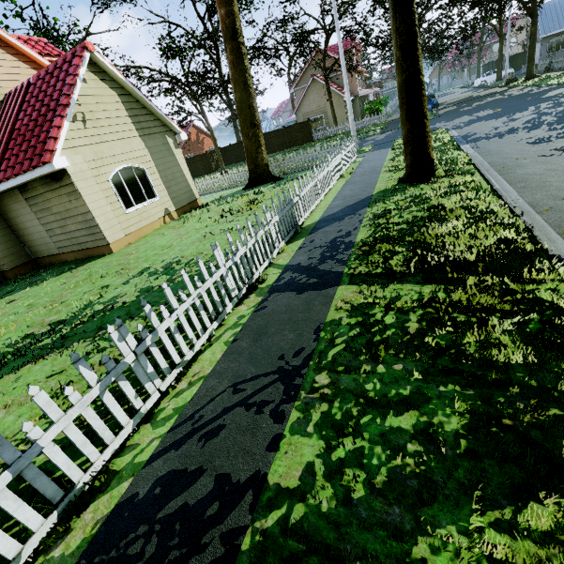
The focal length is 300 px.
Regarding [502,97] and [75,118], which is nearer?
[75,118]

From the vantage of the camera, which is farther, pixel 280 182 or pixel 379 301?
pixel 280 182

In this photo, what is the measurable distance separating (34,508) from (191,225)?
388 inches

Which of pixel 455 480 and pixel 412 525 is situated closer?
pixel 412 525

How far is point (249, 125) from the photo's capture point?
15.1 meters

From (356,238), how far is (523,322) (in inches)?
137

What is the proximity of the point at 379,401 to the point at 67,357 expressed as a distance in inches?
195

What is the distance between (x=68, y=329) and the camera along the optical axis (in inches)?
231

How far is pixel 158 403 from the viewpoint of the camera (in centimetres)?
347

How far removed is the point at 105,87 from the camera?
11453 millimetres

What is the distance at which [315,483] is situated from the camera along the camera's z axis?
2248 millimetres

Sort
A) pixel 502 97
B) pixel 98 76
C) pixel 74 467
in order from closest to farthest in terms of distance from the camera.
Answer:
pixel 74 467 < pixel 98 76 < pixel 502 97

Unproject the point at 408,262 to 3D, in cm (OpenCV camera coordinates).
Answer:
(200, -31, 475)

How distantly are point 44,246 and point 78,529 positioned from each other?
44.0ft

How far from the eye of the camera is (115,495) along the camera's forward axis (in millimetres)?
2598

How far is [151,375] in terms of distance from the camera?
3.42m

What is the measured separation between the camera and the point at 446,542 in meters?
1.77

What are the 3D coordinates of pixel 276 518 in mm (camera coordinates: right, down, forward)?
(-39, 1686, 2107)

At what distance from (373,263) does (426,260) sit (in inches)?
32.4

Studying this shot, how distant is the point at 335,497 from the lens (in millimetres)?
2130

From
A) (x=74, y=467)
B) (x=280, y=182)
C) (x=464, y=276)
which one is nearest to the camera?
(x=74, y=467)

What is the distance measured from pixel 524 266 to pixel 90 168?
41.1 feet

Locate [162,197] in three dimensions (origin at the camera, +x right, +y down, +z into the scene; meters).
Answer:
(-5.33, -3.78, 13.54)
